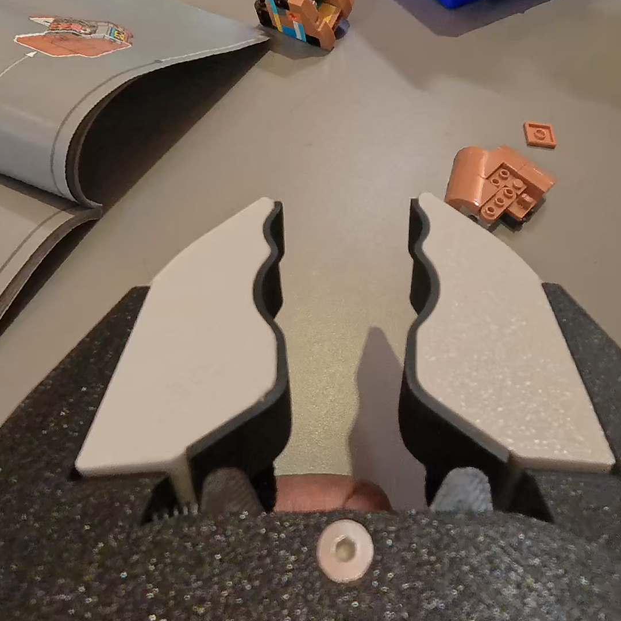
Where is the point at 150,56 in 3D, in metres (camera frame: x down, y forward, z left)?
(-0.112, 0.194, 0.070)

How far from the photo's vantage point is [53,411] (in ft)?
0.25

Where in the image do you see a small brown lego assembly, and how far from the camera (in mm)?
(497, 186), 205 mm

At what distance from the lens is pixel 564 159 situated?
0.23 meters

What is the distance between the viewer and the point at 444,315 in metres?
0.09

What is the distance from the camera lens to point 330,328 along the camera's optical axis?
0.619 feet

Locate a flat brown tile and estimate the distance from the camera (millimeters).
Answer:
[539, 134], 238 millimeters

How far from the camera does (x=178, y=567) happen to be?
0.06m

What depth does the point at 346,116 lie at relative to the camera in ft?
0.78

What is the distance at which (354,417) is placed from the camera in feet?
0.58

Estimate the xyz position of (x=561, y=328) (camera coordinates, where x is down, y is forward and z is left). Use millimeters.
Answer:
(3, 81, -45)

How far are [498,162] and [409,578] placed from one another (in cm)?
20.1

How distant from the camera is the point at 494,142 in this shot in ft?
0.77
